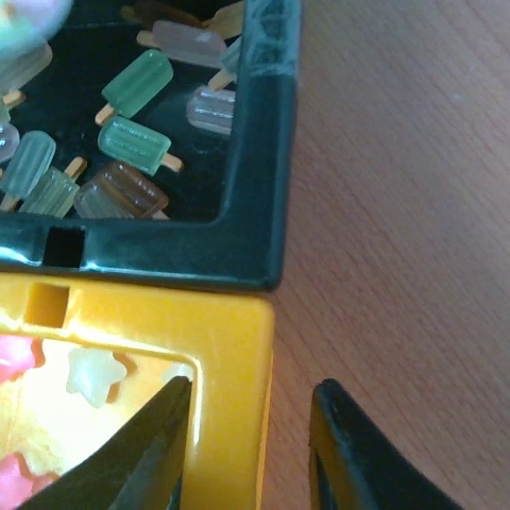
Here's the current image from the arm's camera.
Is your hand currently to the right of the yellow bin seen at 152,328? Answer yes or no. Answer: Yes
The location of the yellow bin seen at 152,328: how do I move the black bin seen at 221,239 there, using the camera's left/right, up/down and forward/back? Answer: Left by 11mm, then down by 13mm, then forward by 1mm
